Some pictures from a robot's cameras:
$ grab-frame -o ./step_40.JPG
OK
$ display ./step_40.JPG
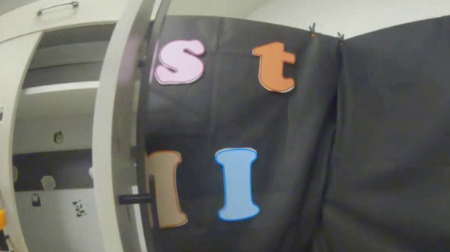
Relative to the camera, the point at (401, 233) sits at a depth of 49 cm.
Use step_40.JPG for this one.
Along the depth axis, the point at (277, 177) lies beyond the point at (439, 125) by 35 cm.
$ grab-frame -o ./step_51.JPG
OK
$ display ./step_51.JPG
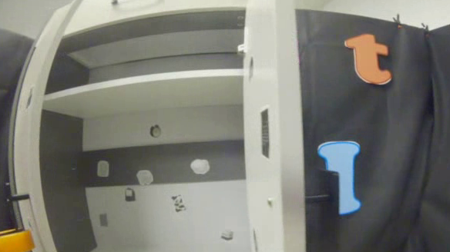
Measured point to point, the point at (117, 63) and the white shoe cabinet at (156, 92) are 30 cm apart.
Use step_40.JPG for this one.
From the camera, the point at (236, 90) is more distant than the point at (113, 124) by 66 cm.
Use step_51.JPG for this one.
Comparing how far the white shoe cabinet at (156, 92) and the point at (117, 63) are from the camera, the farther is the point at (117, 63).
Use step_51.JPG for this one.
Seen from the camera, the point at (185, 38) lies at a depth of 64 cm.
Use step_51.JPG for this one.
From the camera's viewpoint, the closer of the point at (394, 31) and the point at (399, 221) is the point at (399, 221).
